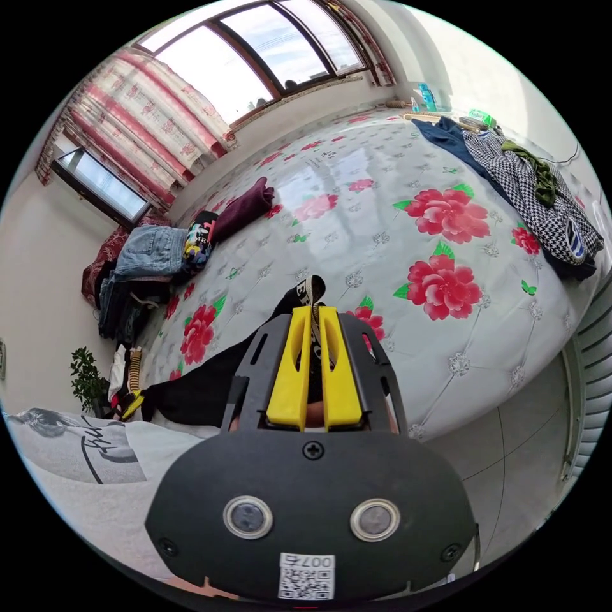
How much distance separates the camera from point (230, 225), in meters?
0.69 meters
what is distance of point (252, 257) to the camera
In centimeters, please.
56 centimeters
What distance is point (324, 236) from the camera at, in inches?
18 inches
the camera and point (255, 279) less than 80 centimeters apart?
yes
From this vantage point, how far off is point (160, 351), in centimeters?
66 centimeters
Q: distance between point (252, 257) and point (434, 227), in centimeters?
53 centimeters
